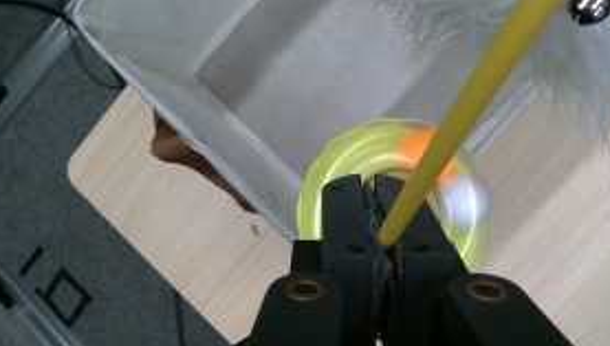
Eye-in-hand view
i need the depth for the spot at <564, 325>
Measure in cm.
44.1 cm, roughly.
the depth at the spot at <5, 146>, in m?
Roughly 1.328 m from the viewpoint.
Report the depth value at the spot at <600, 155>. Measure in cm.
It's roughly 44.2 cm from the lens.
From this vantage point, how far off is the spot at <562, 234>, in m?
It's roughly 0.445 m from the lens.
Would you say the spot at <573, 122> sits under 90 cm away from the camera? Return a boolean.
true
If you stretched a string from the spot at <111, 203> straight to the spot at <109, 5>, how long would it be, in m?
That's roughly 0.255 m.
